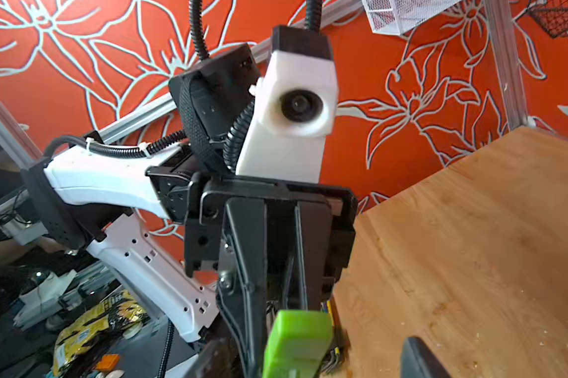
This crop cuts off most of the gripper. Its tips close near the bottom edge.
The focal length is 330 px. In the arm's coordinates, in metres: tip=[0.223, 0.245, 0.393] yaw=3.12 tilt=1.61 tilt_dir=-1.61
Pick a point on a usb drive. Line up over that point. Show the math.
Usb drive: at (296, 355)
Where the gripper would land: below the picture
Offset right in the picture ≈ -0.012 m
Offset up in the picture ≈ 0.011 m
Picture right, in the arm's axes = (cos(yaw), sin(yaw)) = (cos(3.12), sin(3.12)) = (-1.000, 0.022)
Picture up, in the arm's axes = (-sin(yaw), cos(yaw)) = (-0.022, -1.000)
Move = offset right * picture right + offset up * picture up = -0.012 * (-1.000, 0.022) + 0.011 * (-0.022, -1.000) = (0.012, -0.011) m
New position = tip + move = (0.223, 0.245) + (0.012, -0.011) = (0.235, 0.234) m
Distance to move = sqrt(0.012^2 + (-0.011)^2) = 0.016 m
Lined up before the move (within 0.02 m)? 0.016 < 0.02, so yes
